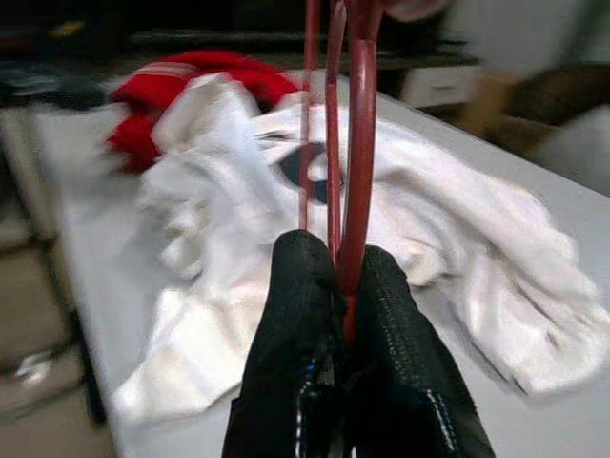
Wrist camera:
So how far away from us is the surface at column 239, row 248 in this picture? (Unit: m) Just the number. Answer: 0.319
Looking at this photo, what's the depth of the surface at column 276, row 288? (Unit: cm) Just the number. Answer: 7.3
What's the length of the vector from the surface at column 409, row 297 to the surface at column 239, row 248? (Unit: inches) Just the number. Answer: 10.1
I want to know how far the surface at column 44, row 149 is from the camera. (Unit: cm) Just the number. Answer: 52.6
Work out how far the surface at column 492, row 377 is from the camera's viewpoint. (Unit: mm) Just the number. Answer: 283
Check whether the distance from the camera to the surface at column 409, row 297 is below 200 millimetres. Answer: yes
